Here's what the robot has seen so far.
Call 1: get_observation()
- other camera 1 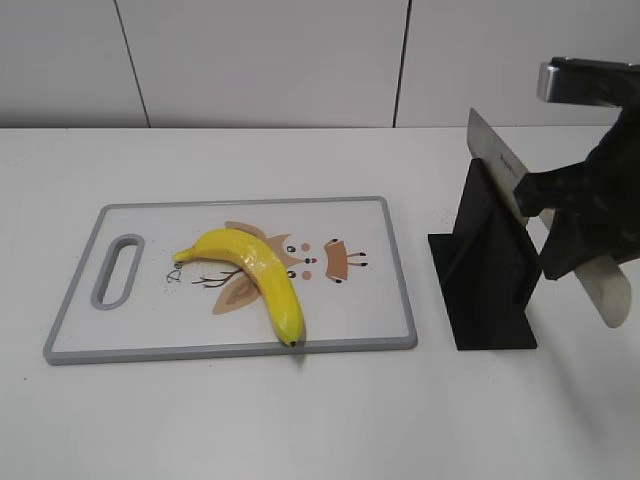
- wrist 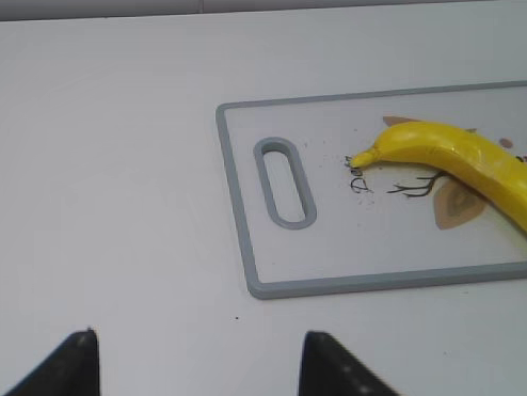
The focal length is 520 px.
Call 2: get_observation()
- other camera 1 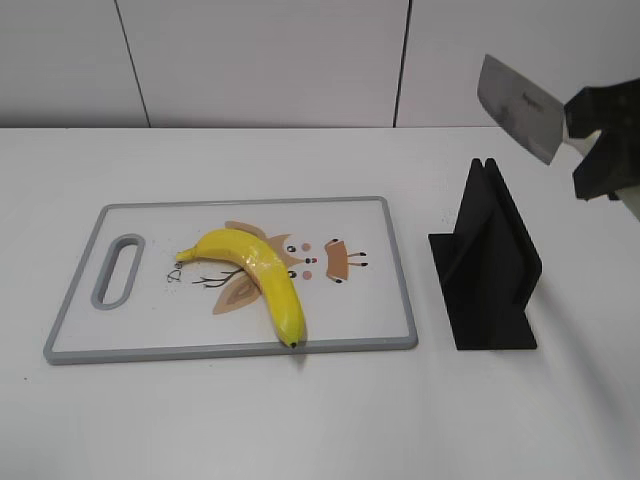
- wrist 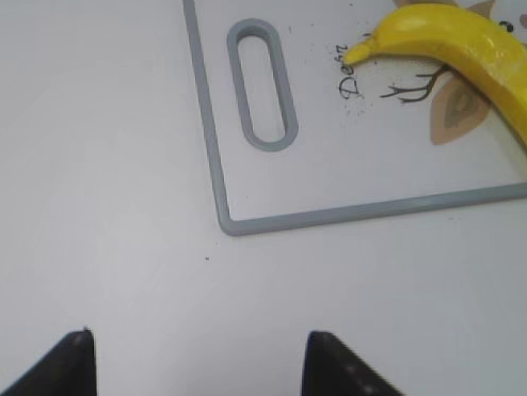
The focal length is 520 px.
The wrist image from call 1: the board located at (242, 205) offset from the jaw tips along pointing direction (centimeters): 31.9
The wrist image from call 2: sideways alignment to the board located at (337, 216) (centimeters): right: 9.8
